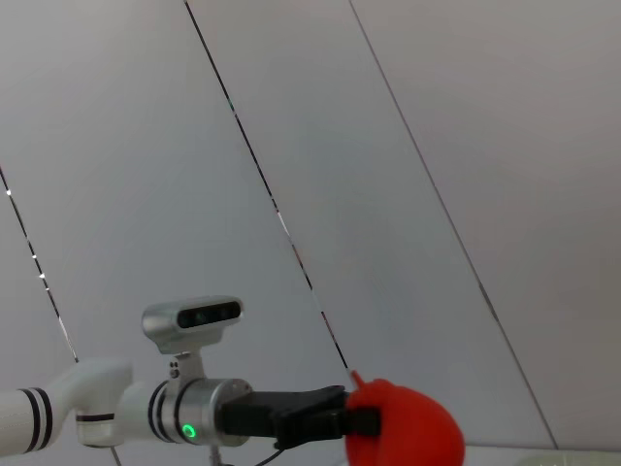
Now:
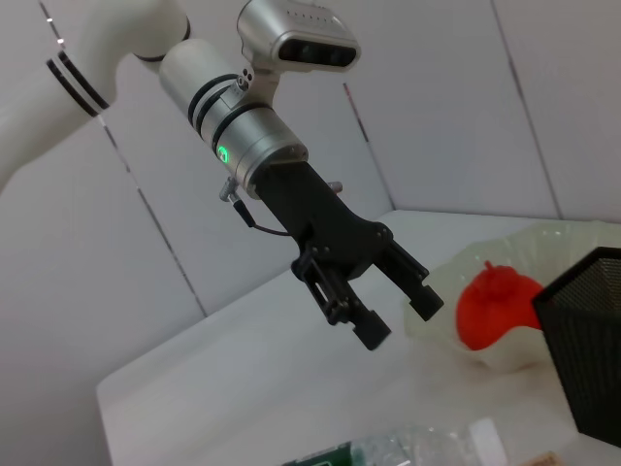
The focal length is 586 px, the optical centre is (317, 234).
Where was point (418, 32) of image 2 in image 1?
[392, 259]
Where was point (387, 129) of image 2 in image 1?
[367, 353]
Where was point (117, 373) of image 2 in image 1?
out of view
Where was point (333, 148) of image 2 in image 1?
[312, 372]
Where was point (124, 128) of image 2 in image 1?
[95, 354]
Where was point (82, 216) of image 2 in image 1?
[35, 452]
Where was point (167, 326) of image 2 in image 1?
out of view
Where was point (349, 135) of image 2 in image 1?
[328, 359]
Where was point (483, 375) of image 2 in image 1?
out of view
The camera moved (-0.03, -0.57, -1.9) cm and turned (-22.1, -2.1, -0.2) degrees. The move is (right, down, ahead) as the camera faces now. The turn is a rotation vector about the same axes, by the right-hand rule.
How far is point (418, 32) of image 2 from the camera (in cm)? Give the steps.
In image 1: (392, 259)
Lens distortion: small
Without the rotation = (392, 259) rotated by (22.1, 2.1, 0.2) degrees = (420, 24)
Parallax in y = 24 - 32 = -8 px, too small to triangulate
Depth by eye: about 82.5 cm
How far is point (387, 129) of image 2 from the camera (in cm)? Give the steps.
In image 1: (367, 353)
Lens distortion: small
Without the rotation = (367, 353) rotated by (22.1, 2.1, 0.2) degrees = (389, 124)
Parallax in y = 124 - 129 = -5 px, too small to triangulate
Depth by eye: about 100.9 cm
